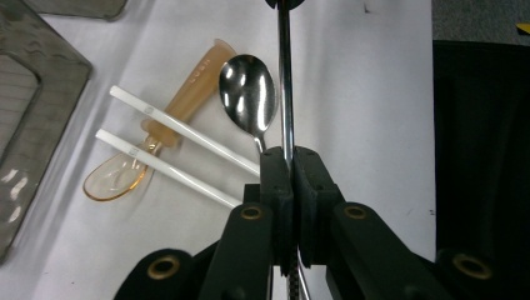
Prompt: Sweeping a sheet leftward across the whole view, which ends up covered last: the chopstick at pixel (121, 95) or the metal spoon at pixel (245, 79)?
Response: the chopstick

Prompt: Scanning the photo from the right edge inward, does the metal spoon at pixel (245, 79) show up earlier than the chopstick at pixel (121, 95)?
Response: yes

